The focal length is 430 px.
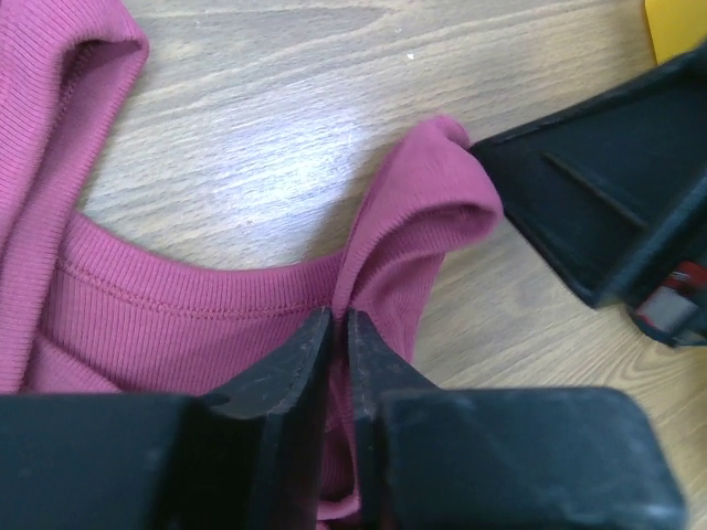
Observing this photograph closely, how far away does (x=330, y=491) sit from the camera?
16.1 cm

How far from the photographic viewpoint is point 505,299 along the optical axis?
0.667ft

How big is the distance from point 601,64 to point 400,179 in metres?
0.16

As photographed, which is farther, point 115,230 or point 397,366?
point 115,230

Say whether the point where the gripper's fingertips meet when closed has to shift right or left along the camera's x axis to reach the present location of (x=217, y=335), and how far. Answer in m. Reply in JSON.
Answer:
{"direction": "left", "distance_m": 0.043}

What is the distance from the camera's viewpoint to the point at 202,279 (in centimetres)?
14.8

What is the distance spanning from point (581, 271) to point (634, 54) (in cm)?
17.8

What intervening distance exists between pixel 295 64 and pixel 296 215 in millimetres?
57

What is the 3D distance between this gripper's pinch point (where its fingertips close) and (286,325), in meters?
0.02

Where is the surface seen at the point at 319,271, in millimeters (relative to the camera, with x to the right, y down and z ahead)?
(-14, 0, 165)

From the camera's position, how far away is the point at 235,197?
15.5cm

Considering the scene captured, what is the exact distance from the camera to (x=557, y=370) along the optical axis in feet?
0.72

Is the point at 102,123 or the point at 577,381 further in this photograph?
the point at 577,381

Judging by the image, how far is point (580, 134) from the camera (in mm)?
129

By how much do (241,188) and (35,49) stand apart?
68 mm

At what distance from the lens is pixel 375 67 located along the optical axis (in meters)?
0.17

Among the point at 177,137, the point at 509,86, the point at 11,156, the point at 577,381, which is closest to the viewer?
the point at 11,156

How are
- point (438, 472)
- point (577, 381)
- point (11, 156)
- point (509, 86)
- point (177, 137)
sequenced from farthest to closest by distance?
1. point (577, 381)
2. point (509, 86)
3. point (177, 137)
4. point (11, 156)
5. point (438, 472)

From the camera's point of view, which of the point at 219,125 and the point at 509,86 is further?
the point at 509,86

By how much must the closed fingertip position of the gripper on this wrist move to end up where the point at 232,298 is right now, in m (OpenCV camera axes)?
(-0.038, -0.007, 0.003)

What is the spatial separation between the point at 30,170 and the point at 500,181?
0.15m

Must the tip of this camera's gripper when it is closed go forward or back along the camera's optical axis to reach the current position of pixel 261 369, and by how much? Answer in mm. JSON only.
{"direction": "back", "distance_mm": 58}

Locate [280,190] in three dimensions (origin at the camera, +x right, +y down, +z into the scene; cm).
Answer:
(-2.9, -3.0, 16.1)

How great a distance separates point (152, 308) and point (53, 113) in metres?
0.07

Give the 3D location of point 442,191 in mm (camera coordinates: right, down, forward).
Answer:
(26, -24, 132)

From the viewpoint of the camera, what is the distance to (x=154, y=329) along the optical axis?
14.3 cm

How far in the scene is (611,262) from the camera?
0.12 metres
